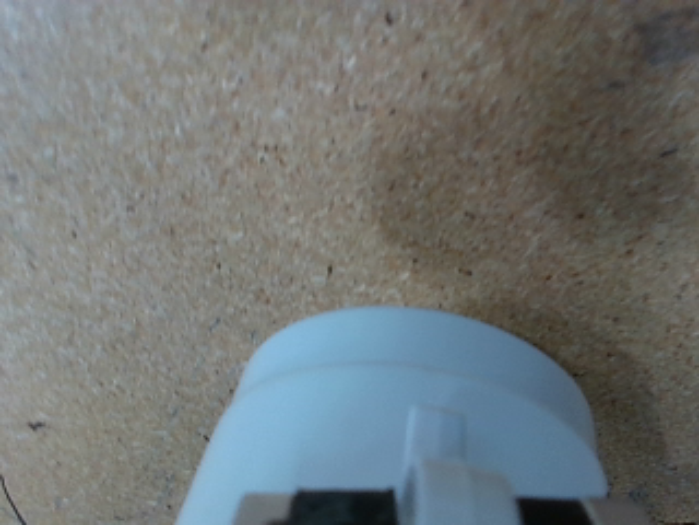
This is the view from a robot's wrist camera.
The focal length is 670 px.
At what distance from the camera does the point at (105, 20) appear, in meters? 0.159 meters
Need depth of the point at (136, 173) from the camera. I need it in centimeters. 18.7 centimeters
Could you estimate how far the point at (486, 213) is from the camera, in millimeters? 186 millimeters
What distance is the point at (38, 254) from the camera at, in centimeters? 21.1 centimeters
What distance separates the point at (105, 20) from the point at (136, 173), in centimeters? 4.3 centimeters
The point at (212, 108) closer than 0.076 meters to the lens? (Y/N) N
